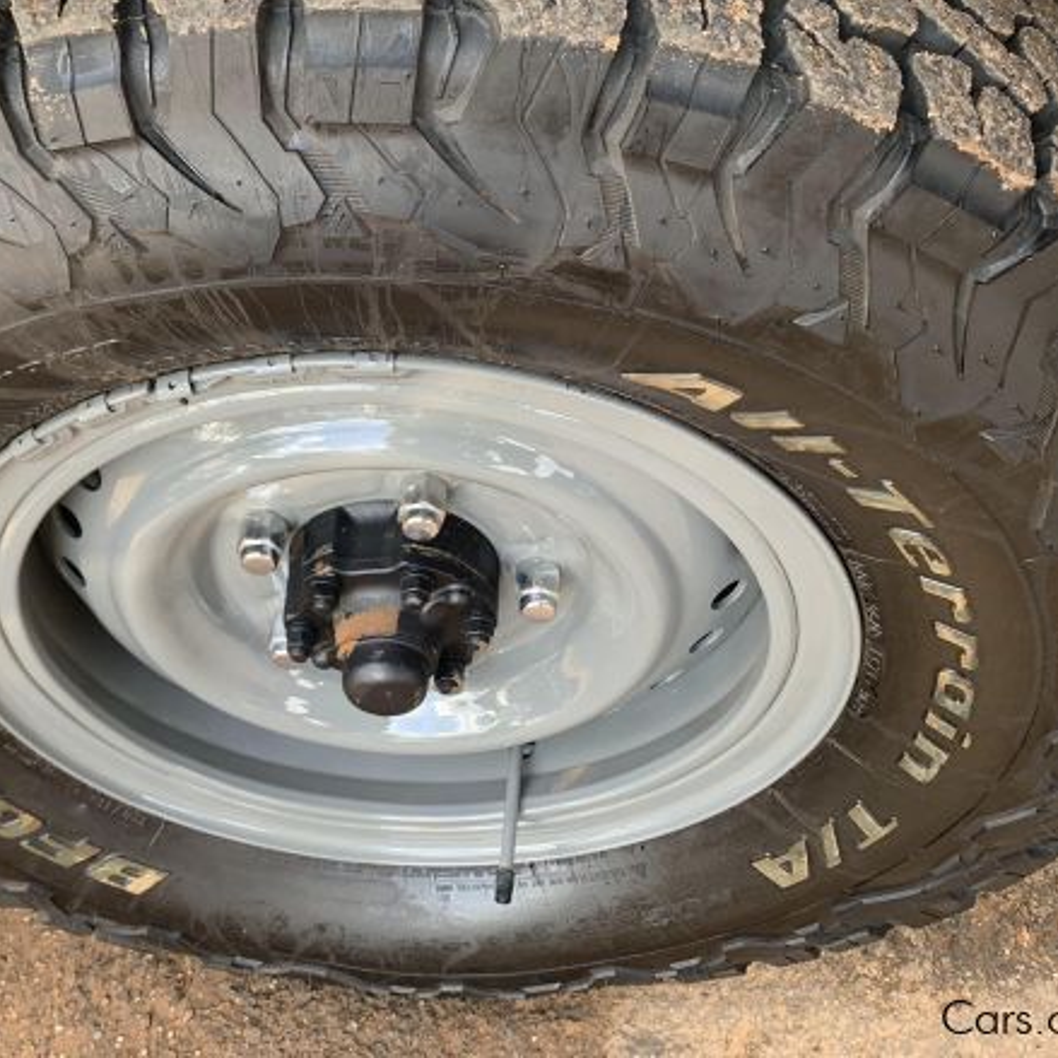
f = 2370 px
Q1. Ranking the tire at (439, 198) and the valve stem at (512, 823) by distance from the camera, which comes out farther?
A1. the valve stem

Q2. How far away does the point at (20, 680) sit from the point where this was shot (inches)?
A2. 47.3in

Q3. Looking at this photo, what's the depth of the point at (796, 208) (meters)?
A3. 0.963m

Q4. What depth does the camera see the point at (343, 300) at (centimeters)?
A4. 99.5cm

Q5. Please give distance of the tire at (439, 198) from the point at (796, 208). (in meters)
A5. 0.145m

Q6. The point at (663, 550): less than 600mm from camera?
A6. no

